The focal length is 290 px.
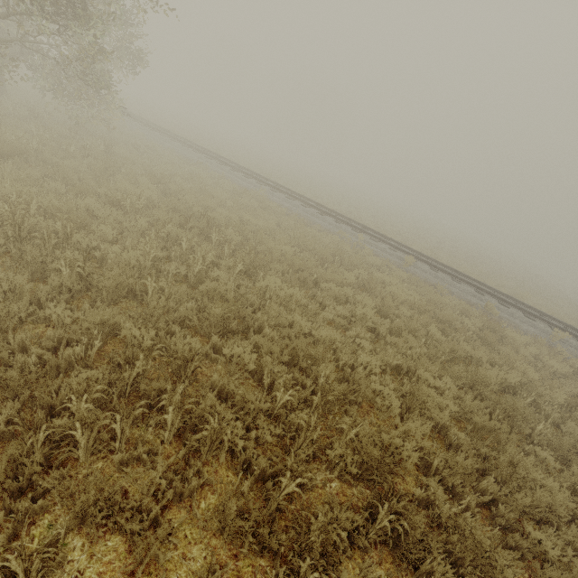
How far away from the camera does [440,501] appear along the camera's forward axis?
12.1 feet

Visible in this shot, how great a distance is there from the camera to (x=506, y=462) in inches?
172

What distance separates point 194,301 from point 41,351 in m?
2.46

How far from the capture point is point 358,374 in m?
4.96

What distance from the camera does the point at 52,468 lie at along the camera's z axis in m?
2.68

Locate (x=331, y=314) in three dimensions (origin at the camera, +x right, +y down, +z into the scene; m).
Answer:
(1.04, 0.62, 6.97)

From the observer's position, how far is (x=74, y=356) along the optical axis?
12.1 feet

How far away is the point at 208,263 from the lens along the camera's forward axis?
665 centimetres

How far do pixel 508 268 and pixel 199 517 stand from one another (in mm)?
34040

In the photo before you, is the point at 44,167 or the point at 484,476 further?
the point at 44,167

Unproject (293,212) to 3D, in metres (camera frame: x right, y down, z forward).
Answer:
(0.21, -3.93, 14.90)

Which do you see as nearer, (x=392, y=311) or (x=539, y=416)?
(x=539, y=416)

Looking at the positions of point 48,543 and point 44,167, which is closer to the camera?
point 48,543

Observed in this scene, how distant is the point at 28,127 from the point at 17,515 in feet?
43.8

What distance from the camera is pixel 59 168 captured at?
8.49 m

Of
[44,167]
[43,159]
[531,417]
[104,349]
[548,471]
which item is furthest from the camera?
[43,159]

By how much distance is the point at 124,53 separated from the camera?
13328mm

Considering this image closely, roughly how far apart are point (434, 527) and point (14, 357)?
18.0 ft

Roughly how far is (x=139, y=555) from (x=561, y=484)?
621 centimetres

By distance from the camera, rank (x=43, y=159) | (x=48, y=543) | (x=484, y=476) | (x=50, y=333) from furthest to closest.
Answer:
(x=43, y=159)
(x=484, y=476)
(x=50, y=333)
(x=48, y=543)

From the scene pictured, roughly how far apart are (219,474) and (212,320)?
231 cm

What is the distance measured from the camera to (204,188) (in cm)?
1195

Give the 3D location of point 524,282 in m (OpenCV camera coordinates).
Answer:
(20.39, -0.59, 25.05)
